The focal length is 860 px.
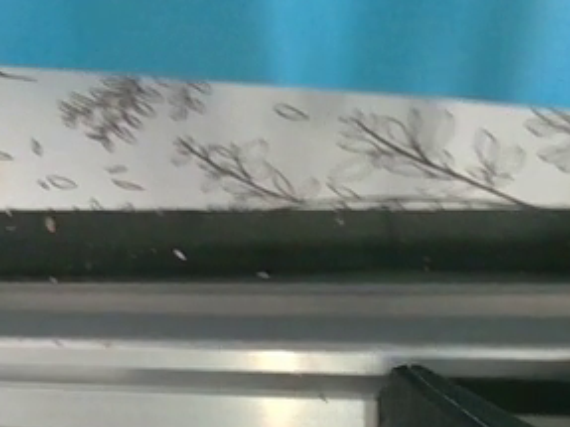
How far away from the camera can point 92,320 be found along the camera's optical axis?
0.20m

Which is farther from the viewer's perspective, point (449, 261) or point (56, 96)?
point (449, 261)

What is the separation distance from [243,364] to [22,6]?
10.7 cm

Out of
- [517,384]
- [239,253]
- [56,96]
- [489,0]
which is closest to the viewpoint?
[489,0]

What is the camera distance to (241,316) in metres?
0.20

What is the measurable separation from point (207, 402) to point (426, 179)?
0.286 feet

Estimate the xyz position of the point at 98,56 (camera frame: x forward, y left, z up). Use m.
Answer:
(0.137, 0.030, 0.025)

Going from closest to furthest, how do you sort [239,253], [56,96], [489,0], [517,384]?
[489,0], [56,96], [239,253], [517,384]

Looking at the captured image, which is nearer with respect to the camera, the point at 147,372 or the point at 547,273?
the point at 547,273

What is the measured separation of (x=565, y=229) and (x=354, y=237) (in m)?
0.04

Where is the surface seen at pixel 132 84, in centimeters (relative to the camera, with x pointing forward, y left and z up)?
(15.7, 2.9, 2.4)

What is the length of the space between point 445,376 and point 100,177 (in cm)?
9.3

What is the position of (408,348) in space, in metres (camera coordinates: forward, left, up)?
(0.200, -0.027, -0.031)

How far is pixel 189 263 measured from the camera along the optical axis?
19.0 centimetres

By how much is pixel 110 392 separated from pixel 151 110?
0.09 metres

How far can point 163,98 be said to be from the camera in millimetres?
159

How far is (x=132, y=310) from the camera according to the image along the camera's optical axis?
0.20 meters

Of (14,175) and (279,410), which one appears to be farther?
(279,410)

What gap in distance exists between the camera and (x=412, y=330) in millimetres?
199

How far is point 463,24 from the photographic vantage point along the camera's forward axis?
13.0 cm

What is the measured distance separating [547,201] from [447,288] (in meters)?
0.04

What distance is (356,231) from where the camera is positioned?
18.1 cm

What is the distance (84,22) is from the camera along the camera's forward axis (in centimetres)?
13.2
